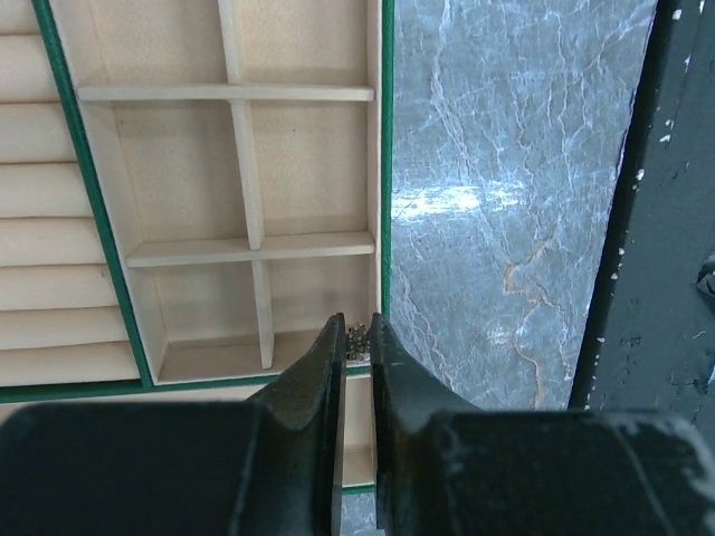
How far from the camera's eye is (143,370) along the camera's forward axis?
152mm

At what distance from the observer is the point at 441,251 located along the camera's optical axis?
0.173m

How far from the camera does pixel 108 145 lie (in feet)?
0.424

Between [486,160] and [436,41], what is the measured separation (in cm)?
4.4

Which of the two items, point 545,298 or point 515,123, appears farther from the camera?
point 545,298

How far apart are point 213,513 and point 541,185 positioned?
16.3cm

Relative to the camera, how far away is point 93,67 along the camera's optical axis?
12.2 cm

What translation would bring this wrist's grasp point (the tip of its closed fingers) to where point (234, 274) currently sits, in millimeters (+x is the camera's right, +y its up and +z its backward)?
(-46, 17, -12)

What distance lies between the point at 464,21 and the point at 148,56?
98mm

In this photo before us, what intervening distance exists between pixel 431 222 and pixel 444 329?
0.163 feet

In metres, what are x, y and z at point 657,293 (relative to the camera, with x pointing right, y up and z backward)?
(0.130, -0.010, -0.192)

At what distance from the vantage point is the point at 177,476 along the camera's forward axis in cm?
3.1

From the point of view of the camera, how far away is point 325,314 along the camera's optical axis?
0.565ft

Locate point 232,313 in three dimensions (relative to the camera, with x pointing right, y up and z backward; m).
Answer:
(-0.050, -0.017, -0.168)

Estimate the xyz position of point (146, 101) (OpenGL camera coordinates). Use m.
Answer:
(-0.066, 0.052, -0.133)

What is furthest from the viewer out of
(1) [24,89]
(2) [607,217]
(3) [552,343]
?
(3) [552,343]

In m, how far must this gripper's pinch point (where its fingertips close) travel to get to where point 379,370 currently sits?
0.052

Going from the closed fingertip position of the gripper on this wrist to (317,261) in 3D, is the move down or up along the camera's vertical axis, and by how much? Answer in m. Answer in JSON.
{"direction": "up", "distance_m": 0.021}

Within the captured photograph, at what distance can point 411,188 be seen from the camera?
0.160 metres

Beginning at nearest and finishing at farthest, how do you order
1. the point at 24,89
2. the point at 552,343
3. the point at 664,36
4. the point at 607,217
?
the point at 24,89, the point at 664,36, the point at 607,217, the point at 552,343

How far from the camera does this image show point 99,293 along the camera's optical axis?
141 mm

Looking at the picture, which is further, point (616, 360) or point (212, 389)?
point (616, 360)

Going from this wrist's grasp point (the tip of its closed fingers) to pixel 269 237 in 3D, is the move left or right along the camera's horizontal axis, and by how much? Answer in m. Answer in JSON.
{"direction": "left", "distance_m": 0.031}

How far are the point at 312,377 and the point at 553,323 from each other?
0.460ft

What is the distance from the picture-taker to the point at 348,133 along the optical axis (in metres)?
0.144

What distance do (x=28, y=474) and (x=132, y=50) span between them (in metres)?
0.132

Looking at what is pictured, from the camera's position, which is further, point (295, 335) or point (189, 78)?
point (295, 335)
